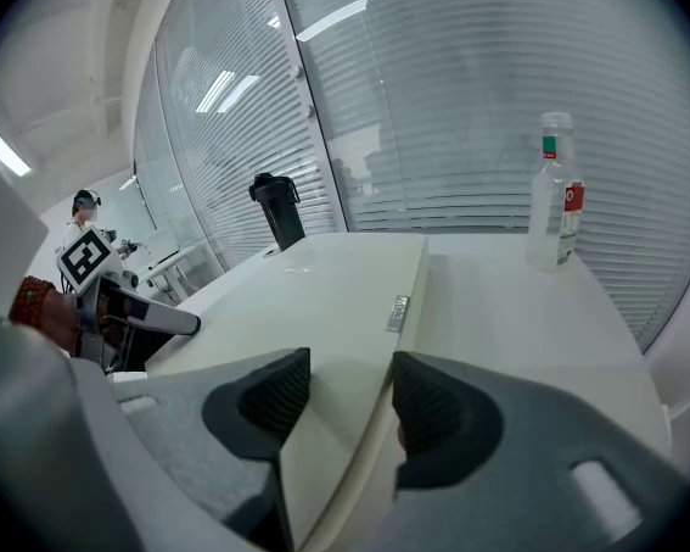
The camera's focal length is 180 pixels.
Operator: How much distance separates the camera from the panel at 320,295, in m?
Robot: 0.154 m.
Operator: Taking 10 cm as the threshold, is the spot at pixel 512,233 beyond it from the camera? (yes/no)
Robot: Yes.
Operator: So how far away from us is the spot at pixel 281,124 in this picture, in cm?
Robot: 40.9 cm.
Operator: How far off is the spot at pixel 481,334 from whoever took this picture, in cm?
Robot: 16.5 cm.
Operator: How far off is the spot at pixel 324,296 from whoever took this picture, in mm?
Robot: 152 mm.
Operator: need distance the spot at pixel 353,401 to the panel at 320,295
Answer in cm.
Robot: 8.3 cm.
